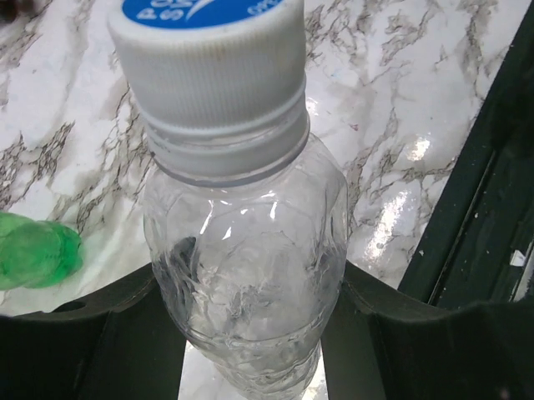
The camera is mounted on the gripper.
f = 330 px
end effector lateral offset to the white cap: left 0.4 cm
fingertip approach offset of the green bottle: 5.4 cm
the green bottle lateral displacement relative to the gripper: left 17.4 cm
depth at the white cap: 5.9 cm
